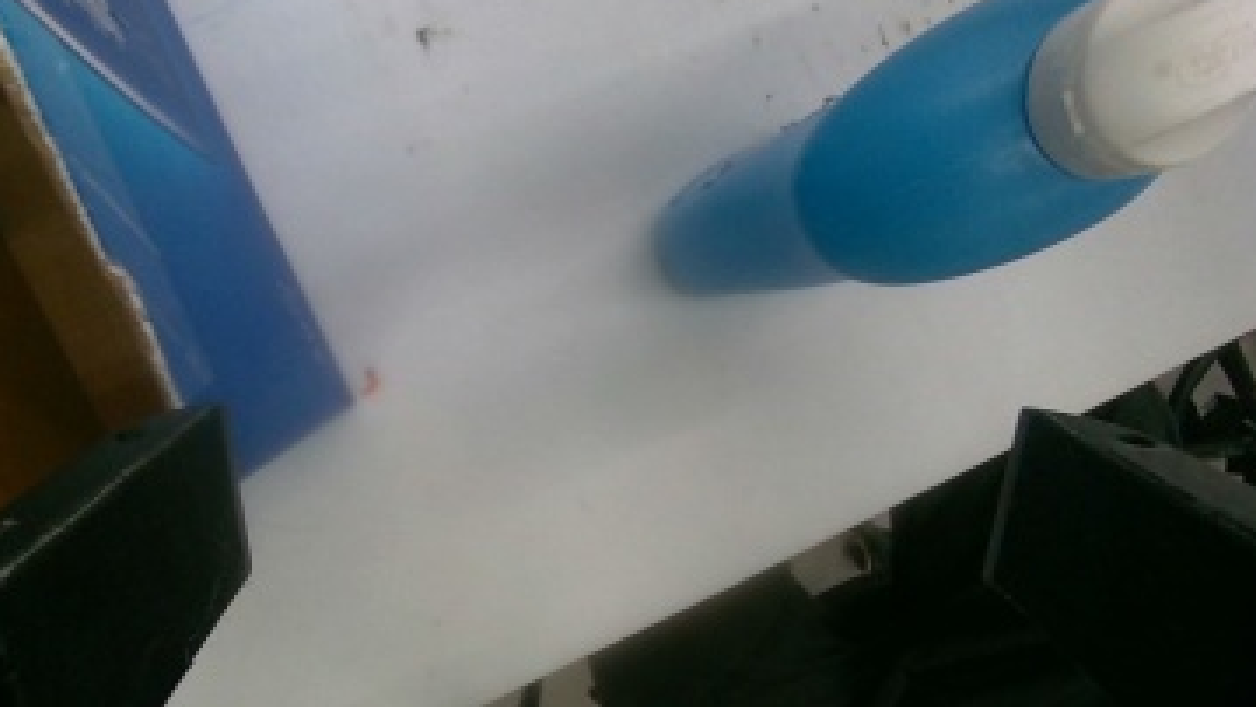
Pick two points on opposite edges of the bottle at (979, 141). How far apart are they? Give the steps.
Physical span ≈ 4.9 cm
Edges: (927, 38), (1034, 250)
Apparent span = √((1034 − 927)² + (250 − 38)²) = 237 px
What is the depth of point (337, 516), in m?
0.310
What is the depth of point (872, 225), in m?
0.162
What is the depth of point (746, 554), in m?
0.328
